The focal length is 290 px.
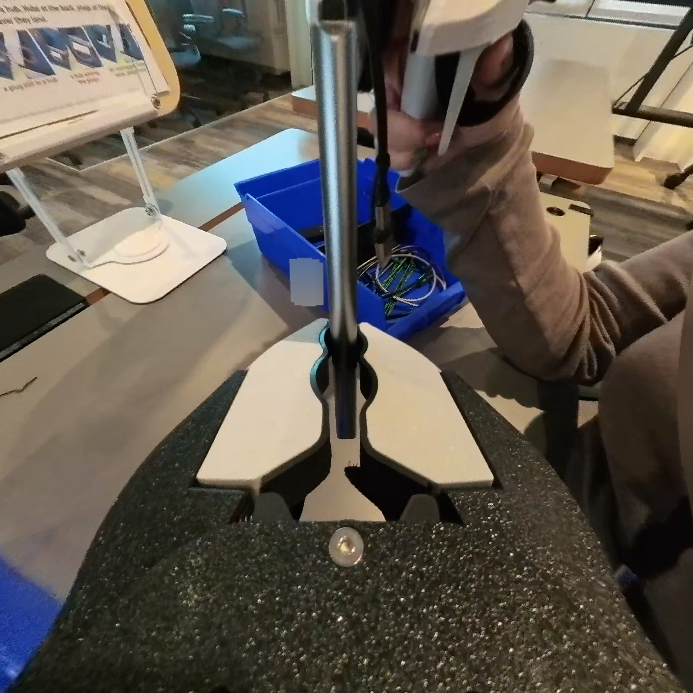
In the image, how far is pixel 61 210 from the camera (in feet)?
5.67

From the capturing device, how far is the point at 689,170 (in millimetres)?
2208

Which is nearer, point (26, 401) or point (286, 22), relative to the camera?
point (26, 401)

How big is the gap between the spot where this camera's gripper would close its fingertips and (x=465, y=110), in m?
0.13

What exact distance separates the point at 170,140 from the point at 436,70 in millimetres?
3186

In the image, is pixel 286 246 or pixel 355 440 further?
pixel 286 246

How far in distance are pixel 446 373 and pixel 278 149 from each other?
2.663 feet

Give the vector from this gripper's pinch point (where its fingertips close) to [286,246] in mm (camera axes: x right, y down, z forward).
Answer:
(-74, -115, 220)

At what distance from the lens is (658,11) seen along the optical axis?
2296 mm

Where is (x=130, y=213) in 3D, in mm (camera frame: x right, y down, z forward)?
(-374, -230, 503)

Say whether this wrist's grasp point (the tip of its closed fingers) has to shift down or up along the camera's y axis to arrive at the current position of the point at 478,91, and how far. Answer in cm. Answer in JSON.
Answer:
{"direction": "up", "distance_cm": 11.8}

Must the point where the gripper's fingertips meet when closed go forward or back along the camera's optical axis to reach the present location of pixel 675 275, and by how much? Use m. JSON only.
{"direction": "forward", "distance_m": 0.119}

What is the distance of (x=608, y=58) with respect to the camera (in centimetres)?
254.4

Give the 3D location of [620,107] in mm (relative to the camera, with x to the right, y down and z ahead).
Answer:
(1776, -1549, 1886)

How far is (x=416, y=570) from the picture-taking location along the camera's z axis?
4.6 cm

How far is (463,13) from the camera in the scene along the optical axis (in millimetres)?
81

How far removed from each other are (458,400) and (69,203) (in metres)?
2.58

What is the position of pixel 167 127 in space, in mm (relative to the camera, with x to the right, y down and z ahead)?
(-1583, -1933, 2568)

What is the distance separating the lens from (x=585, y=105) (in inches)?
32.13

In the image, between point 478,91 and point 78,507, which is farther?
point 78,507

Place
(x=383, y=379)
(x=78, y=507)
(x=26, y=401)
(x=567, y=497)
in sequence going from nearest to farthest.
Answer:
(x=567, y=497) < (x=383, y=379) < (x=78, y=507) < (x=26, y=401)

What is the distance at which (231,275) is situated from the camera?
0.43 meters

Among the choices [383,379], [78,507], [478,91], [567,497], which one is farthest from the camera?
[78,507]

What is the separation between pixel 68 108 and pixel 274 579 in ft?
1.59

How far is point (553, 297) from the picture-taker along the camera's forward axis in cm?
26.2

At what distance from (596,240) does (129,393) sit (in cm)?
84.7

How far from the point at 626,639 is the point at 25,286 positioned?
603mm
